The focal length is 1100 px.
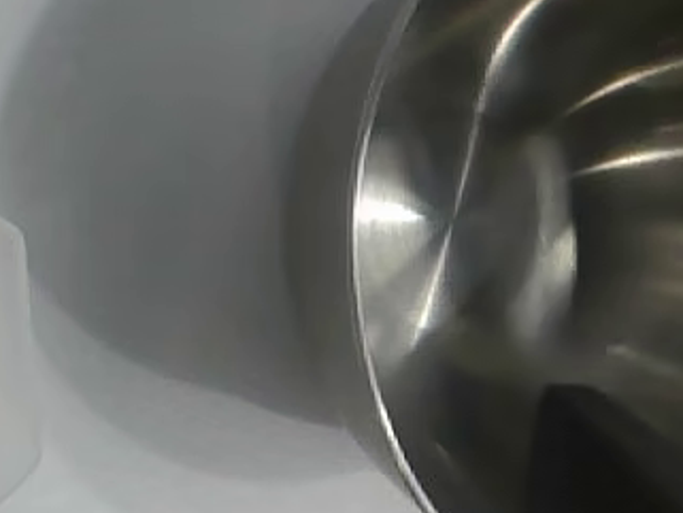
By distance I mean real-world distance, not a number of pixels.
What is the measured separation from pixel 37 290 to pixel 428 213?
13.1 centimetres

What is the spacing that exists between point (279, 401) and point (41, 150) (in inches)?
4.49

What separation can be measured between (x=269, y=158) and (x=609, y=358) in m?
0.129

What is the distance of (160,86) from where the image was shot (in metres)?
0.341

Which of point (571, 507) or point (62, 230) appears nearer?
point (571, 507)

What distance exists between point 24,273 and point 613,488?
24.5 centimetres

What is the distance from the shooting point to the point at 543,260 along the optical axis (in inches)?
14.87

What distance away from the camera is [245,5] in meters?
0.354

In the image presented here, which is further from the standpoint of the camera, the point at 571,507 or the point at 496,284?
the point at 496,284

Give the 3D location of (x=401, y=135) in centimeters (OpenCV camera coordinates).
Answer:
(1.9, -3.9, 35.7)

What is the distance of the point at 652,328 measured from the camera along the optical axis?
1.200ft

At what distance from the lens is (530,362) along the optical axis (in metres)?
0.374

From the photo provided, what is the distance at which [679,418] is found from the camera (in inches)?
13.92

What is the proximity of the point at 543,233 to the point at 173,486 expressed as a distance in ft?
0.485

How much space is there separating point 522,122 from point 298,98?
0.074m

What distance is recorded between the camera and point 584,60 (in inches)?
13.87

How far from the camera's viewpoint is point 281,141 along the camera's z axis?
364mm

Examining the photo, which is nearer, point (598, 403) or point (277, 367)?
point (598, 403)

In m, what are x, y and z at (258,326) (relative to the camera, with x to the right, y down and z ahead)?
(-0.028, 0.023, 0.364)

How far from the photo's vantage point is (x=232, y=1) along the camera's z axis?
35.2cm

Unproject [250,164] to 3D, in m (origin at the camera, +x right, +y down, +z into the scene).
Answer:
(-0.030, -0.030, 0.359)
